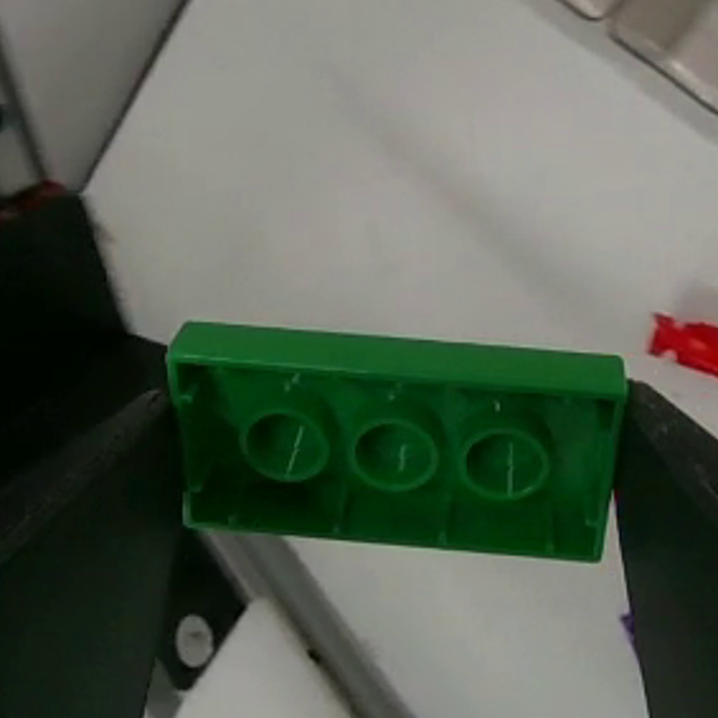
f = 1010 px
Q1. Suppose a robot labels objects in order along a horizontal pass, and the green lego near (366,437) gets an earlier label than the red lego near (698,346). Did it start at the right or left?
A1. Left.

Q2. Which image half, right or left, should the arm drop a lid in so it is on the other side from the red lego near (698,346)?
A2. Left.

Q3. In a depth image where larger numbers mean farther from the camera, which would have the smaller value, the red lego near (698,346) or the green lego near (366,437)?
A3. The green lego.

